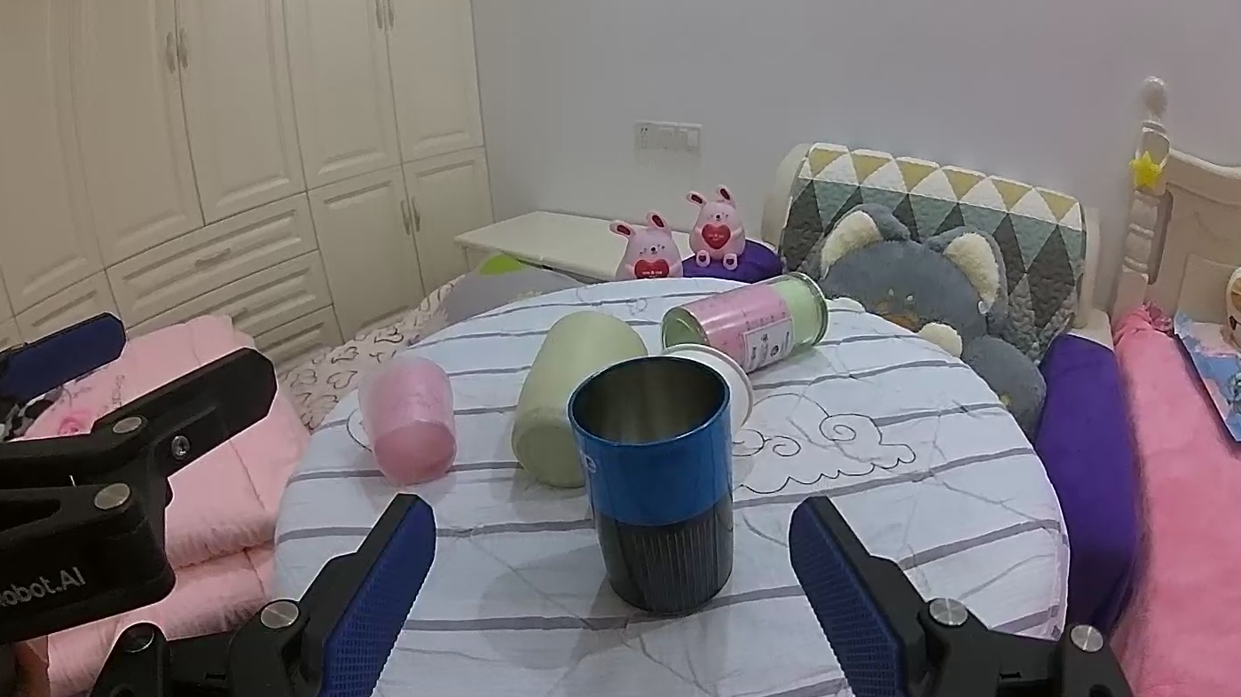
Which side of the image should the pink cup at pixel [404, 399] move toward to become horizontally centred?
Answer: Right.
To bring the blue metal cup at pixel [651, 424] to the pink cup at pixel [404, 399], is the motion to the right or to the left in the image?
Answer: Left.
